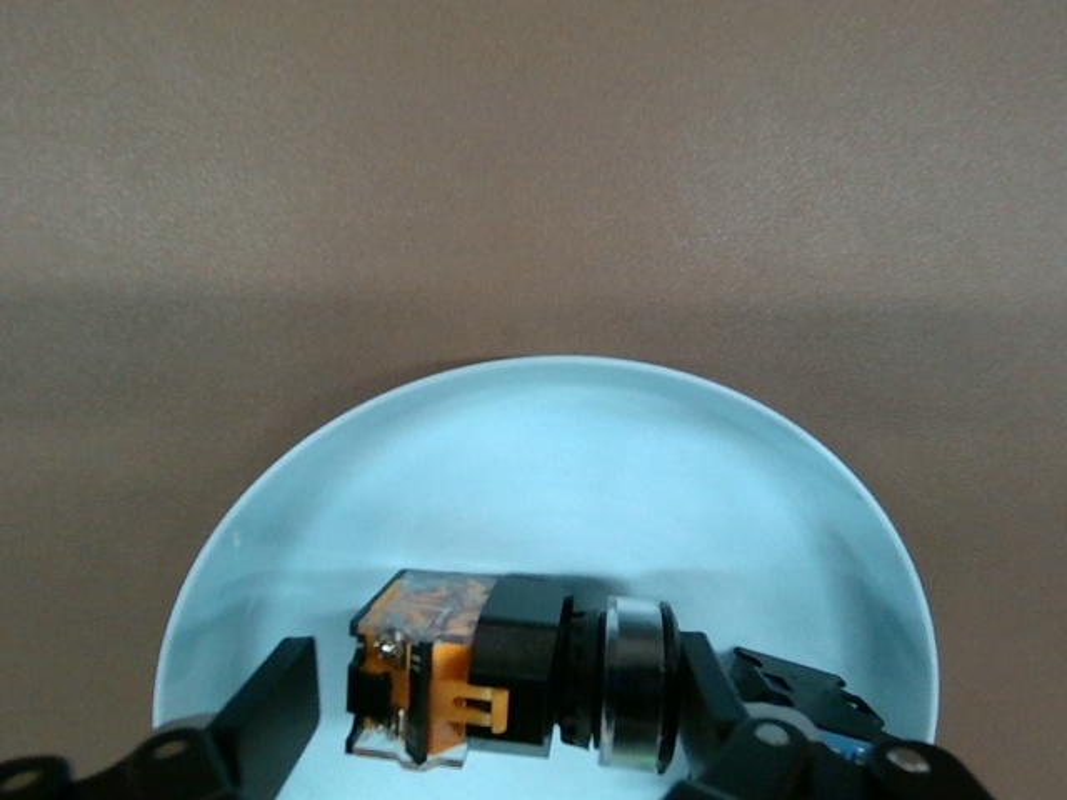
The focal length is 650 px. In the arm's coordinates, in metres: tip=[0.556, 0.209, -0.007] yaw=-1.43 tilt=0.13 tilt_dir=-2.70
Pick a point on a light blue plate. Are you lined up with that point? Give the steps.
Light blue plate: pixel (639, 475)
Spot straight below the gripper: (498, 651)
Gap right in the picture ≈ 0.036 m
Gap up in the picture ≈ 0.045 m
Picture right, in the arm's axes = (cos(yaw), sin(yaw)) = (cos(-1.43), sin(-1.43)) = (0.140, -0.990)
Picture up, in the arm's axes = (-sin(yaw), cos(yaw)) = (0.990, 0.140)
Move = gap right × picture right + gap up × picture up = 0.036 × (0.140, -0.990) + 0.045 × (0.990, 0.140) = (0.050, -0.029) m
Target = tip + move = (0.556, 0.209) + (0.050, -0.029) = (0.606, 0.180) m
Distance to move = √(0.050² + (-0.029)²) = 0.058 m
Lined up (within 0.02 m)? 0.058 ≥ 0.02, so no
